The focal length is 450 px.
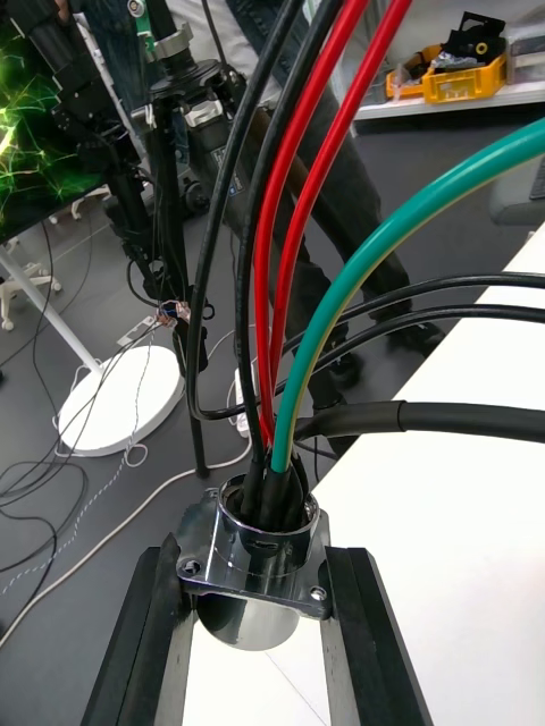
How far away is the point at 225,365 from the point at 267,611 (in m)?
1.71

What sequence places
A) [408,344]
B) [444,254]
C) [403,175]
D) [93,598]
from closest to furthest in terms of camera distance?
[93,598]
[408,344]
[444,254]
[403,175]

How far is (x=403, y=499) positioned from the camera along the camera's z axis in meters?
0.35

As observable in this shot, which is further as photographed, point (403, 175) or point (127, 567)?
point (403, 175)

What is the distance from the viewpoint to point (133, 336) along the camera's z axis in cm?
213.6

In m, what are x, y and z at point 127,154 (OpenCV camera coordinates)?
(-0.177, -0.260, 0.555)

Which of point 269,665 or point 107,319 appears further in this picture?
point 107,319

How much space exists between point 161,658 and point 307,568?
3.9 cm

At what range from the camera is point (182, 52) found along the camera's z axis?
0.56 metres

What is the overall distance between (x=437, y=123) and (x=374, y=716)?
10.286 feet

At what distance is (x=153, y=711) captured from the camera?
0.07 meters

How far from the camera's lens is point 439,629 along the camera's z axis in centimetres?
27.6

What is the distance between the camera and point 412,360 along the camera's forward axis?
1420 mm

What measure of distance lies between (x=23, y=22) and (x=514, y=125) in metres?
2.49

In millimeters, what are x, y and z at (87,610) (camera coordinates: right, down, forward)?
(-498, 691, 1217)

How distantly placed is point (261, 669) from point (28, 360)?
2521 millimetres

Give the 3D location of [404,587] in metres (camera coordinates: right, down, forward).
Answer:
(0.093, 0.154, 0.301)

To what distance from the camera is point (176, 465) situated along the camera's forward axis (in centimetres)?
150.3

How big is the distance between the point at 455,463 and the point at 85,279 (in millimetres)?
2941

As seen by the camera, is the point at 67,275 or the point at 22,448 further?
the point at 67,275

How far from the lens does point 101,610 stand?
120.3 centimetres

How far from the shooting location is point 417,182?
2193 millimetres

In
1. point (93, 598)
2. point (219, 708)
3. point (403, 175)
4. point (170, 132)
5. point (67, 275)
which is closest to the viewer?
point (219, 708)
